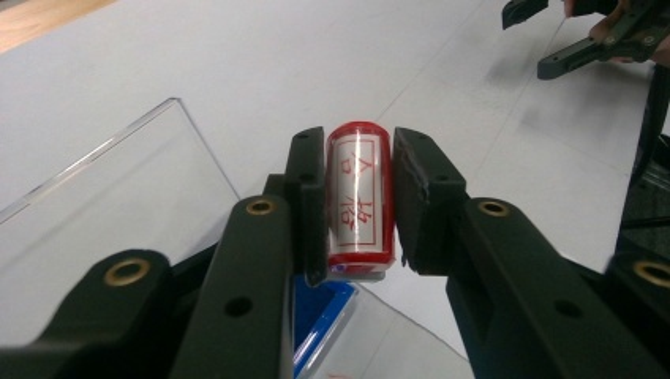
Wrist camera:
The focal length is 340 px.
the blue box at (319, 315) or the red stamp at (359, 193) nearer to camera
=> The red stamp sits closer.
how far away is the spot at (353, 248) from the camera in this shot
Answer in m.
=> Looks like 0.100 m.
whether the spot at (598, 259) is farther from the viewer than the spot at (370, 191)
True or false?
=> True.
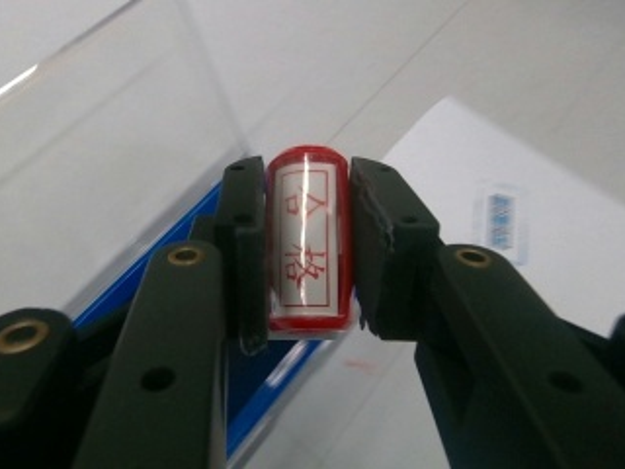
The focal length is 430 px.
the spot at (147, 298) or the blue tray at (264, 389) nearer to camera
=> The spot at (147, 298) sits closer.
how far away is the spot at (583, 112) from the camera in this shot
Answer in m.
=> Looks like 0.257 m.
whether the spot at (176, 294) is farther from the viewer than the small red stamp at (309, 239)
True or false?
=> False.
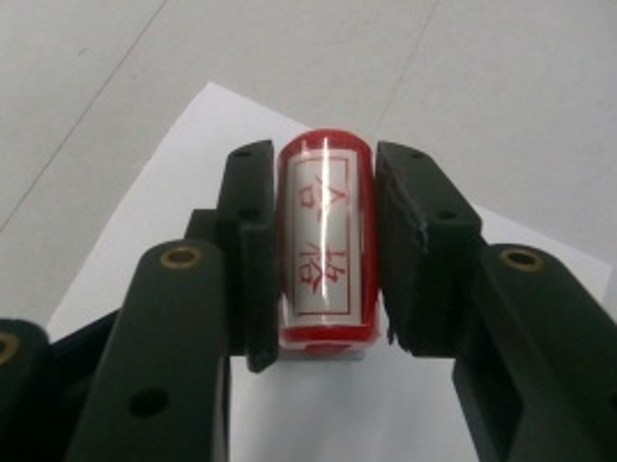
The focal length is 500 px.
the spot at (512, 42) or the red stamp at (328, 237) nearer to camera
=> The red stamp at (328, 237) sits closer.
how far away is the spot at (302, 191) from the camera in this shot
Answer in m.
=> Looks like 0.107 m.
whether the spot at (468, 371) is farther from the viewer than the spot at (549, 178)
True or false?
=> False.
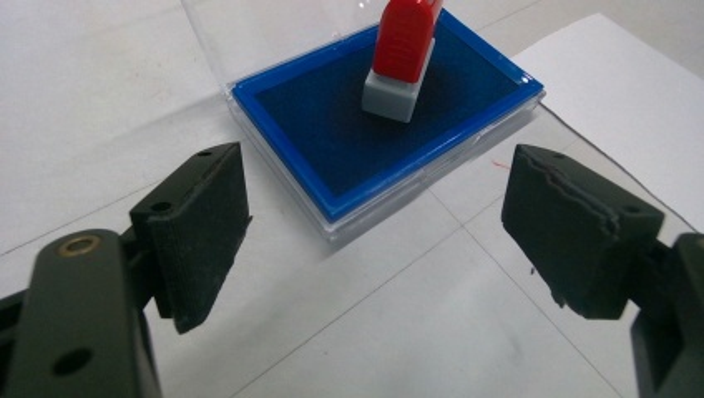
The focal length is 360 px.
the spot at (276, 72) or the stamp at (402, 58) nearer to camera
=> The stamp at (402, 58) sits closer.
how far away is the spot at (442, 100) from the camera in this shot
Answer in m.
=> Looks like 0.173 m.
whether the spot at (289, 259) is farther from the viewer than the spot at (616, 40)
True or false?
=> False.
